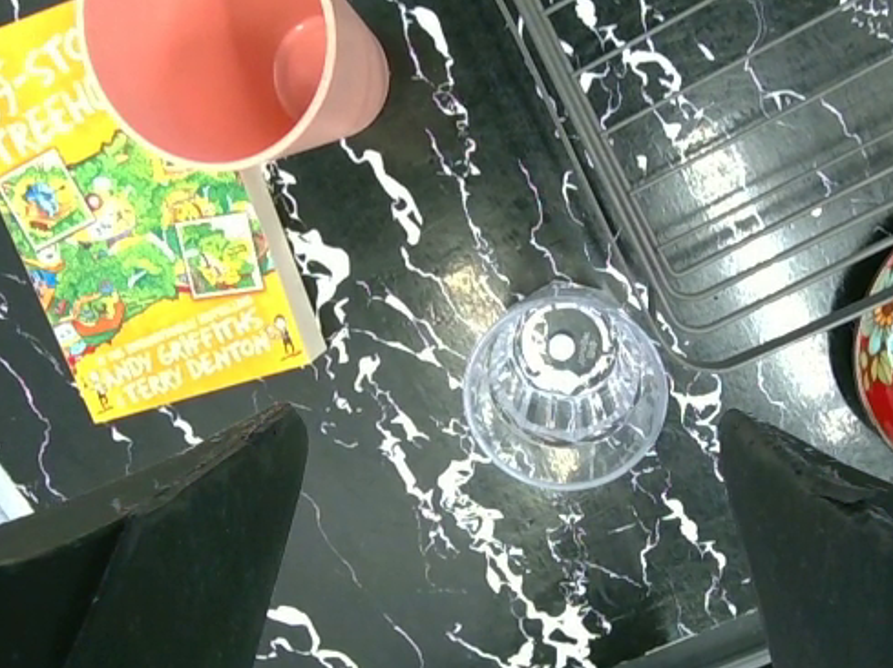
### From the camera's point of view, which way should the gripper move to get away from the orange-green booklet, left or right?
1. left 2. right
2

### Suppose a hand presses on the camera-view left side of the orange-green booklet and shoves it sideways; will the orange-green booklet go toward the gripper or away from the gripper?
1. toward the gripper 2. away from the gripper
1

### Would an arrow drawn from the gripper pointing toward the pink plastic cup aim to the left or right?
1. left 2. right
1

